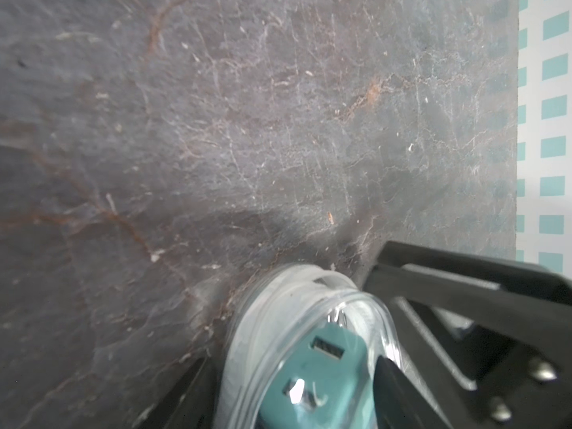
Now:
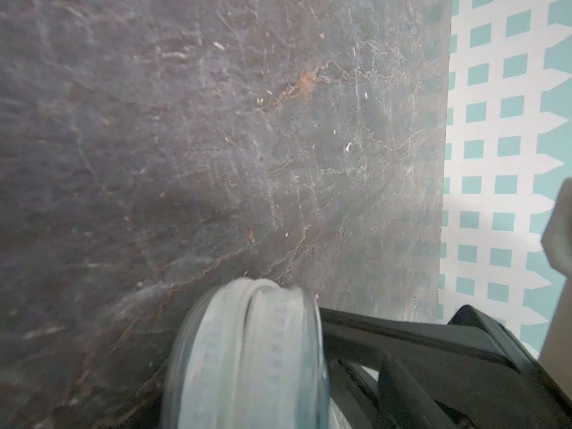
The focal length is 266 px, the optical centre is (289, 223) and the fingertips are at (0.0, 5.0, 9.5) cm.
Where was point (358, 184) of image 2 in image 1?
[421, 182]
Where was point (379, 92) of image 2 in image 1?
[440, 96]
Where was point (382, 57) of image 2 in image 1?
[442, 63]
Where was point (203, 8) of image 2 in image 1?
[299, 48]
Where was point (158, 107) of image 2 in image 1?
[272, 120]
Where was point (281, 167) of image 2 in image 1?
[353, 164]
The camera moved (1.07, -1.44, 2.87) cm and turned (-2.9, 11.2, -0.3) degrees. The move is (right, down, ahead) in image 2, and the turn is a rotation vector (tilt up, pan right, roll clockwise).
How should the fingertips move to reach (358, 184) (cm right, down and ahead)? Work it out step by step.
In image 1: (421, 182)
Lens distortion: small
With the camera's turn undone = (421, 182) rotated by (2.9, -11.2, 0.3) degrees = (362, 172)
Shift in y = 172 - 184 = -12 px
Pixels from centre = 172 - 223 = -51 px
Depth = (focal length × move down - pixels from centre × move ahead) / shift = (266 × (-1.44) - (-51) × 2.87) / (-12) = (-383.04 - (-146.37)) / (-12) = -236.67 / (-12) = 19.7 cm
Right of the camera ≈ 5.2 cm
Down from the camera ≈ -2.7 cm
Offset = (right, down, depth) - fingertips = (5.2, -2.7, 19.7) - (0.0, 5.0, 9.5) = (5.2, -7.7, 10.2) cm
Would the fingertips close on that exact spot? no
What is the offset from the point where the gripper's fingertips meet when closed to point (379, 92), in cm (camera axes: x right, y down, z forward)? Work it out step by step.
In image 1: (440, 96)
Lens distortion: small
With the camera's turn undone = (440, 96) rotated by (2.9, -11.2, 0.3) degrees = (381, 91)
Shift in x = 381 - 379 = 2 px, too small to triangulate
Depth ≈ 21.8 cm
Right of the camera ≈ 7.4 cm
Down from the camera ≈ -10.1 cm
Offset = (right, down, depth) - fingertips = (7.4, -10.1, 21.8) - (0.0, 5.0, 9.5) = (7.4, -15.1, 12.3) cm
Would the fingertips close on that exact spot? no
